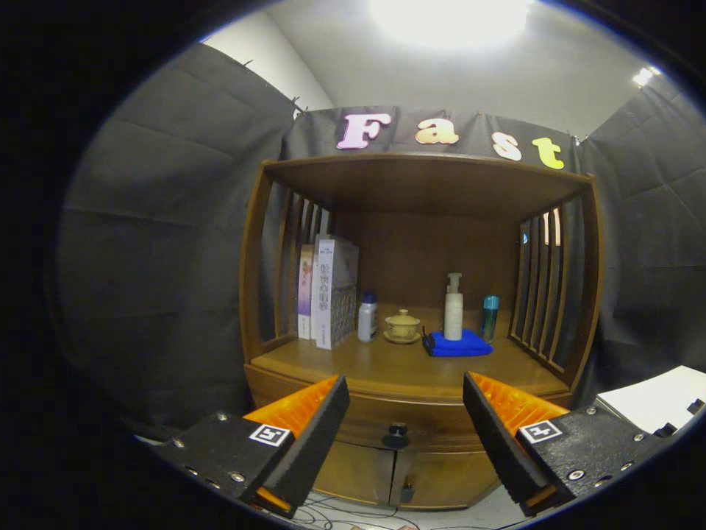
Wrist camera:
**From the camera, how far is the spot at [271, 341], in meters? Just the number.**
0.43

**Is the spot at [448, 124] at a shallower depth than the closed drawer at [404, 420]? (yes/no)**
No.

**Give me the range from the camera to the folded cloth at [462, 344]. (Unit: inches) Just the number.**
17

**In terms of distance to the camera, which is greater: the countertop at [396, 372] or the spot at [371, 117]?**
spot at [371, 117]

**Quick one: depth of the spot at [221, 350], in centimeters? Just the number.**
80

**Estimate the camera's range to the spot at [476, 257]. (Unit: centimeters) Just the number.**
57

